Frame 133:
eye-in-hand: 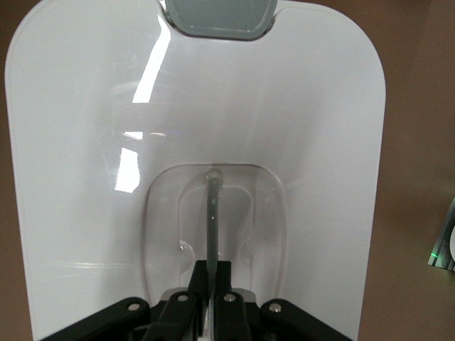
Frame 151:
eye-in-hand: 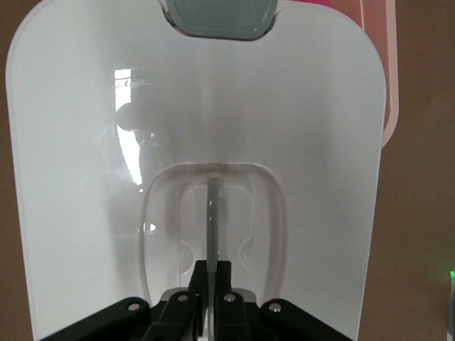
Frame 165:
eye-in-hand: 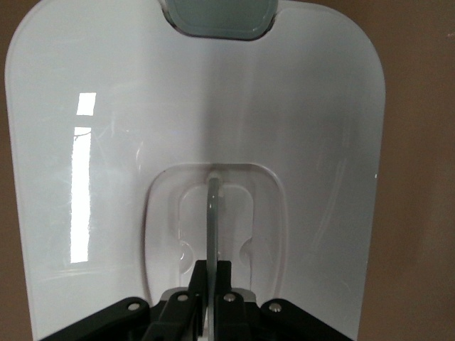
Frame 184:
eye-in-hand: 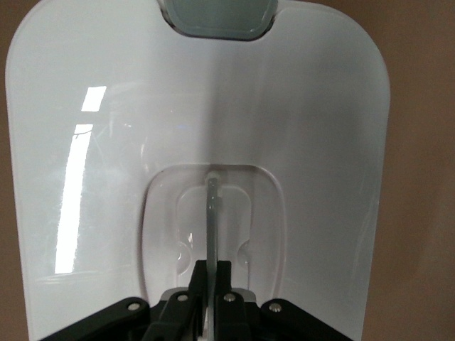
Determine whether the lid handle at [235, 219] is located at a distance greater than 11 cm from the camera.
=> Yes
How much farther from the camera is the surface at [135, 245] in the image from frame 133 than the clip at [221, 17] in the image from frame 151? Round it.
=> 3 cm
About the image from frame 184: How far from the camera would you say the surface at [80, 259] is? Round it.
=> 21 cm
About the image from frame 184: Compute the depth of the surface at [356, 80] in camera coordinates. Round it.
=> 22 cm
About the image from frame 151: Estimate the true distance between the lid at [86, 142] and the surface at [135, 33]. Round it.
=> 7 cm
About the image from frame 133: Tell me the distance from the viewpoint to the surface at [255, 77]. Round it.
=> 18 cm
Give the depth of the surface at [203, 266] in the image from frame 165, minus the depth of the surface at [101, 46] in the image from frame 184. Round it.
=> -3 cm
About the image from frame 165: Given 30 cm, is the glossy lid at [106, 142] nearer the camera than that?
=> Yes
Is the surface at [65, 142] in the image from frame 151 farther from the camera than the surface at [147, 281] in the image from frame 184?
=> No
